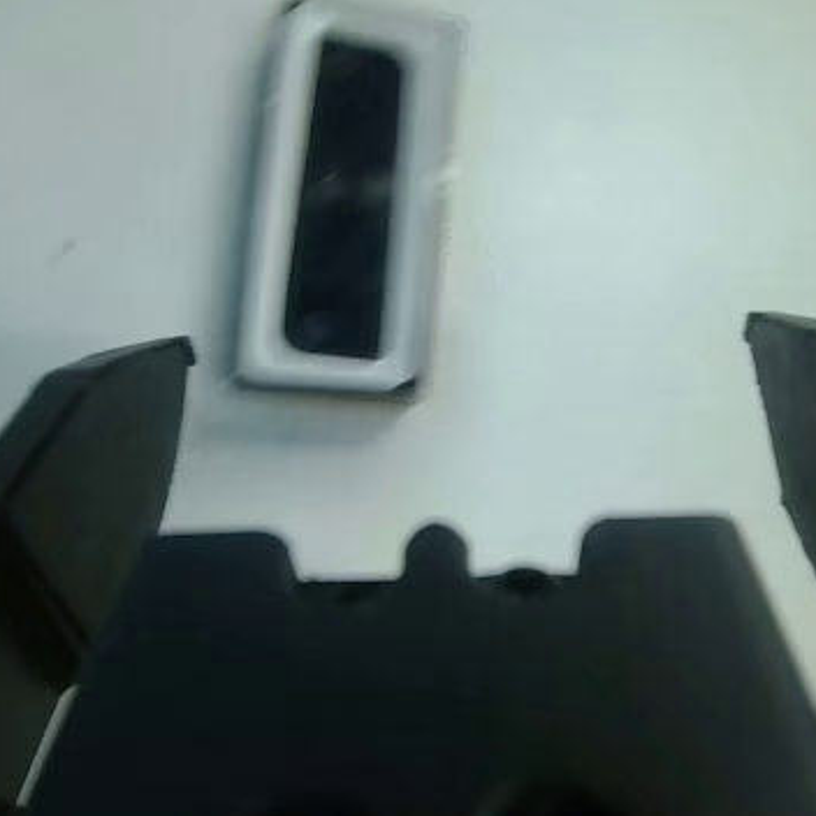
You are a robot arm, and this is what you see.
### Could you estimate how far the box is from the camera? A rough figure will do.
17 cm

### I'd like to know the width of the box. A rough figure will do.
5 cm

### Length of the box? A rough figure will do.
10 cm

